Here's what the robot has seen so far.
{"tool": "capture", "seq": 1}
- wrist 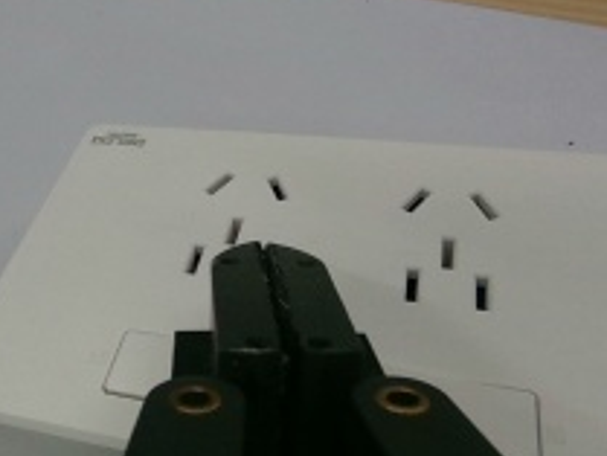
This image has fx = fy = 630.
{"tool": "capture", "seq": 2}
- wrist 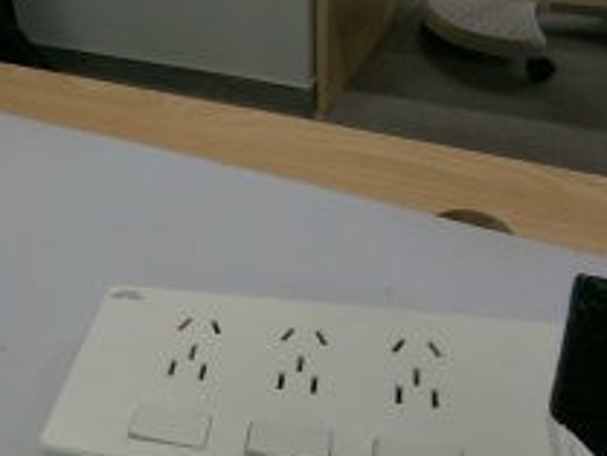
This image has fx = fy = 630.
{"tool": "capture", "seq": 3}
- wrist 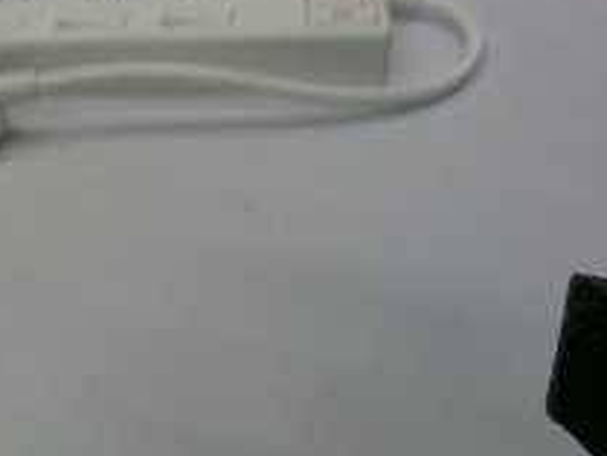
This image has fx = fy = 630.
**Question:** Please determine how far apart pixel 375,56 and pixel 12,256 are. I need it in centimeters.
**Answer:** 15 cm

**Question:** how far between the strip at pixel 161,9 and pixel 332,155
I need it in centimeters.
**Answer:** My estimate is 10 cm.

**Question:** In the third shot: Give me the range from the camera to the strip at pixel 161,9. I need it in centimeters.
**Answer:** Around 26 cm.

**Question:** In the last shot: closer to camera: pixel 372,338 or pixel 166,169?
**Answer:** The closer one is pixel 372,338.

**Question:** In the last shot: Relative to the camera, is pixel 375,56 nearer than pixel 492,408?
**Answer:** no

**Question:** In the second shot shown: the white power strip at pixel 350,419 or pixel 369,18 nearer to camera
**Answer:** Going with the white power strip at pixel 350,419.

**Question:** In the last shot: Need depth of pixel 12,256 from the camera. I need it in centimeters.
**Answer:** The depth is 19 cm.

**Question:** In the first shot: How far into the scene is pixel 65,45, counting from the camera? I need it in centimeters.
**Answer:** I'd say 24 cm.

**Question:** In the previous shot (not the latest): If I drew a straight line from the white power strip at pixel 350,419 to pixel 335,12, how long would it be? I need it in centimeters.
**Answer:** Just about 140 cm.

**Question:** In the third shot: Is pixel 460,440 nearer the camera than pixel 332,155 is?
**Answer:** yes

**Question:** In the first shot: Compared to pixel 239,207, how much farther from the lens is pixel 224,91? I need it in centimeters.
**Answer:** About 7 cm.

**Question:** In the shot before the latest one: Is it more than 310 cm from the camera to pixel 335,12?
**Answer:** no

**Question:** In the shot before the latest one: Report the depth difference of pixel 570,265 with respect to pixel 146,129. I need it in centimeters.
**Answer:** Something like -15 cm.

